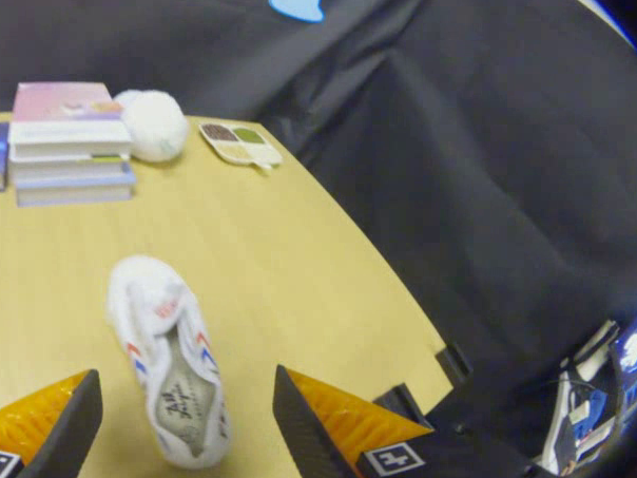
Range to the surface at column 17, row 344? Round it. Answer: Close to 21 centimetres.
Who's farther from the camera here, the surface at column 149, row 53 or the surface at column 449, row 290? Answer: The surface at column 449, row 290 is farther.
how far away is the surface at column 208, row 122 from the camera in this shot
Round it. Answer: Approximately 76 centimetres.
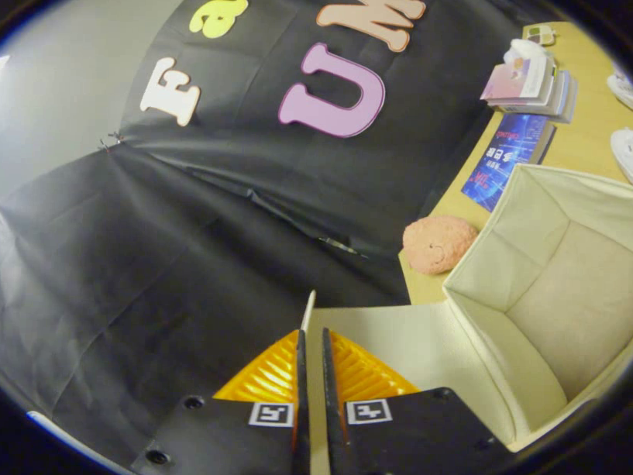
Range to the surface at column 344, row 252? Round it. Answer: Close to 87 centimetres.
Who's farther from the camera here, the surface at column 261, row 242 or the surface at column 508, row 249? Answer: The surface at column 261, row 242 is farther.
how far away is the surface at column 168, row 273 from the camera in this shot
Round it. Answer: Approximately 60 centimetres.
